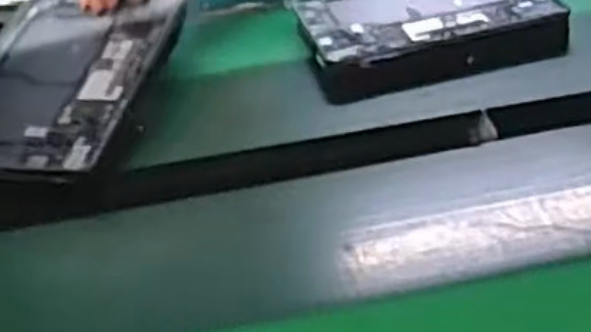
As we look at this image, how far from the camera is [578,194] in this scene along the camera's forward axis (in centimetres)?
67.4

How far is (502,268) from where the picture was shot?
63.2 cm

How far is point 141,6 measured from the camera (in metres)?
0.915

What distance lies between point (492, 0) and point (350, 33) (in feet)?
0.520

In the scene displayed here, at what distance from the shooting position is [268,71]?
0.934 m

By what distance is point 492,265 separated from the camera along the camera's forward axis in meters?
0.637

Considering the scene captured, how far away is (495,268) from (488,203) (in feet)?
0.252

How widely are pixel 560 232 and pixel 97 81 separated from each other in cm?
42.9

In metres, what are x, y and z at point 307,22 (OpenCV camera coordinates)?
(0.012, -0.148, 0.935)

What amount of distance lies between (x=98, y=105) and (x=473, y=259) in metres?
0.361

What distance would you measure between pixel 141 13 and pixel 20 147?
19.5cm

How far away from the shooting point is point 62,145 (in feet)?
2.579

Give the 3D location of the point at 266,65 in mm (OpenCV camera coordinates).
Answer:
(-29, -103, 936)

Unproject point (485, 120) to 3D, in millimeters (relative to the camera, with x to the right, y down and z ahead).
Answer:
(164, -40, 775)

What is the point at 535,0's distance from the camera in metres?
0.905

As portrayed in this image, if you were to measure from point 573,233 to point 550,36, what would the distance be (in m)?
0.300

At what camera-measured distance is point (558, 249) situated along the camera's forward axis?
0.631 metres

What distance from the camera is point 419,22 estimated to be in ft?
2.956
